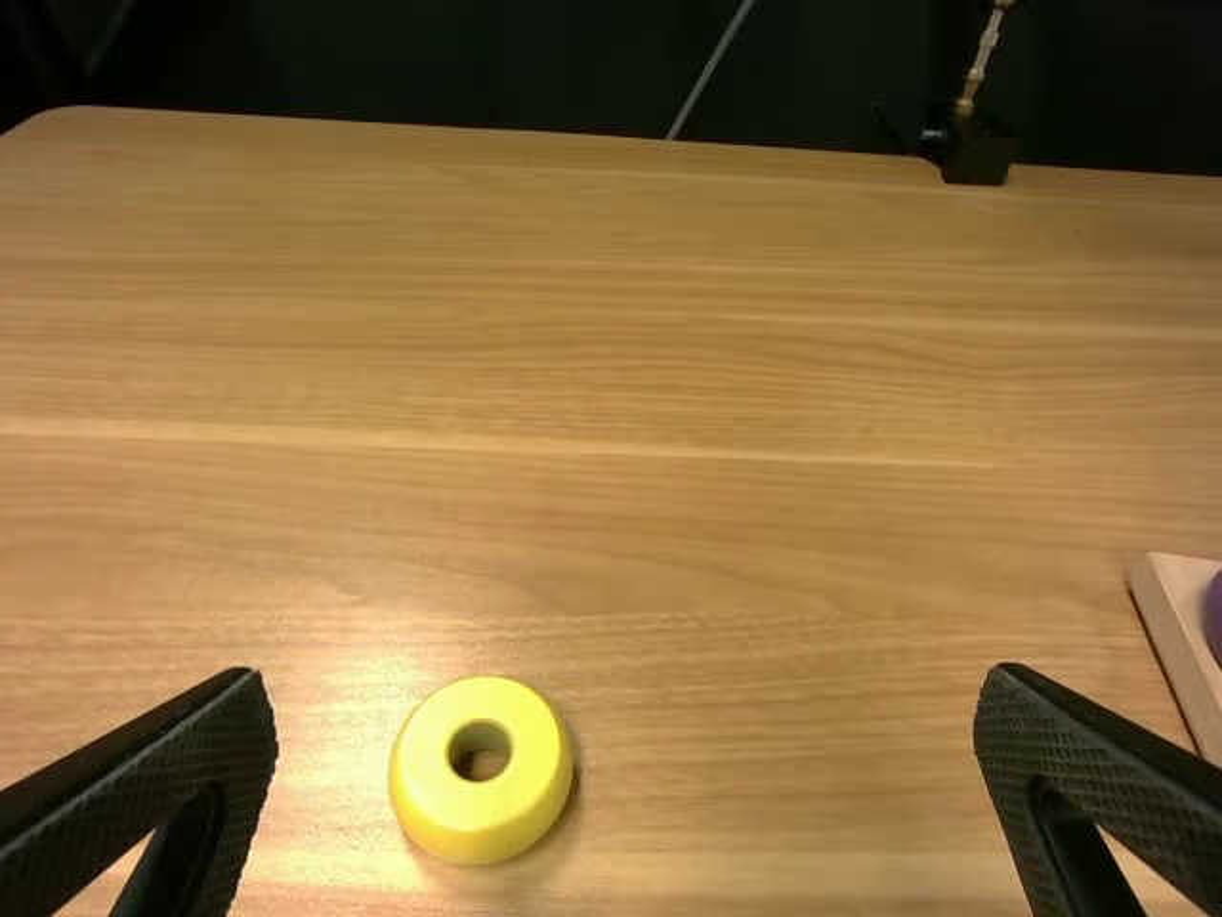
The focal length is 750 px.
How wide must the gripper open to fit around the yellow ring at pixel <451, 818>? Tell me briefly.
Close to 46 mm.
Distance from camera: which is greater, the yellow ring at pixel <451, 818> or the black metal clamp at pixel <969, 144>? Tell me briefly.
It would be the black metal clamp.
